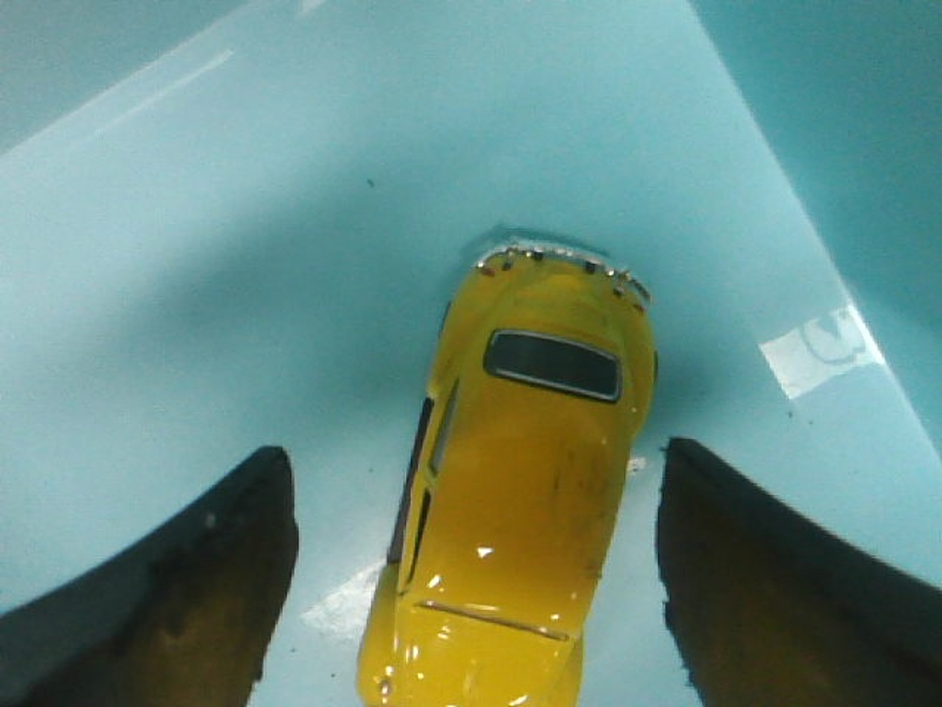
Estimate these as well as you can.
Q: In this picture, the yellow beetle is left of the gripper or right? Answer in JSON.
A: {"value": "right"}
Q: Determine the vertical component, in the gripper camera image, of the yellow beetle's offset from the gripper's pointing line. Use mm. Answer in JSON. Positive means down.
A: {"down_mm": -18}
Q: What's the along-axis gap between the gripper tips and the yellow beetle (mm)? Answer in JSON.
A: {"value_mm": 24}
